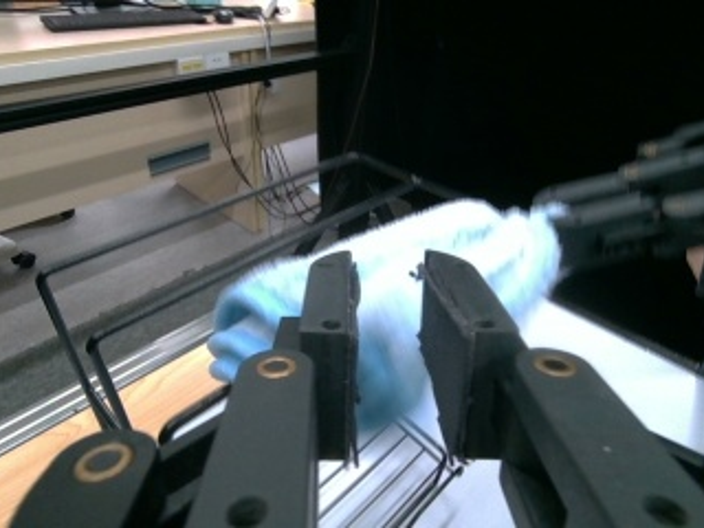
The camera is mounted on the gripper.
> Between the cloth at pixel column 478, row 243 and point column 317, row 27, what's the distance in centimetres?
The distance is about 131 cm.
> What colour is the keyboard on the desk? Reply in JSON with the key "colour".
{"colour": "black"}
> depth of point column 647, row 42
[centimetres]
103 cm or so.
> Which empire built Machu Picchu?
Machu Picchu was built by the Inca Empire.
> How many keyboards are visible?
One.
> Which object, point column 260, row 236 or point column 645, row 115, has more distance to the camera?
Point column 260, row 236 is deeper.
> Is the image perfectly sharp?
No, it's somewhat blurry.
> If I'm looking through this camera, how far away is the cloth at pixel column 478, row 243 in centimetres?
I'd say 20 cm.
